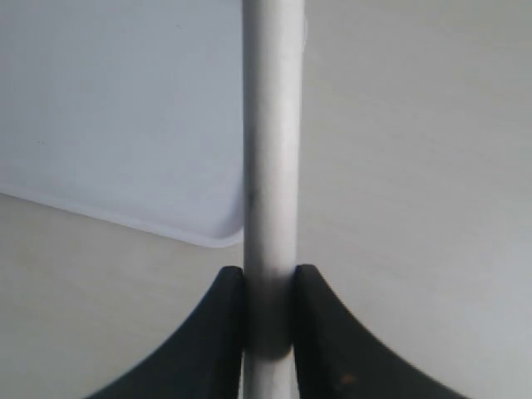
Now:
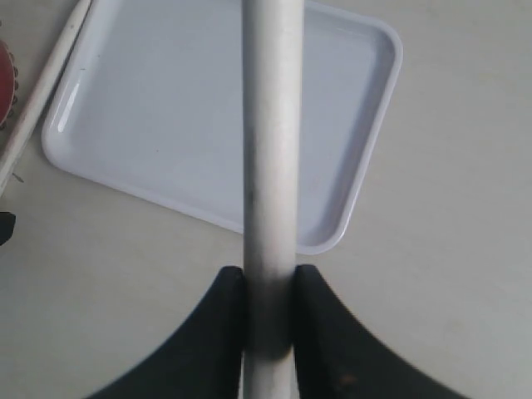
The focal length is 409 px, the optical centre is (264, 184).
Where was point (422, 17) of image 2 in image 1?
out of view
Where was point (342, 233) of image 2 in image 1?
hidden
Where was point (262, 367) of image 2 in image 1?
moved
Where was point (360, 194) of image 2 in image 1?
hidden
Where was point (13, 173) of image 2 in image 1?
out of view
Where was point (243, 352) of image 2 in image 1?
on the gripper
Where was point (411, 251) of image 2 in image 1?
[323, 235]
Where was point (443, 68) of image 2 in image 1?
[348, 44]
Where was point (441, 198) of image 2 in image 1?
[351, 178]
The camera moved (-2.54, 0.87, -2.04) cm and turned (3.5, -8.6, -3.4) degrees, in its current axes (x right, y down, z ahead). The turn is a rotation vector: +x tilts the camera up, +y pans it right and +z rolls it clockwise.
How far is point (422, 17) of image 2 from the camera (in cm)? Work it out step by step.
Match in image 1: out of view, so can't triangulate
Depth ≈ 33.1 cm
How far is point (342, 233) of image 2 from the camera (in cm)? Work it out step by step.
Match in image 1: hidden, so can't triangulate
Depth ≈ 31.3 cm
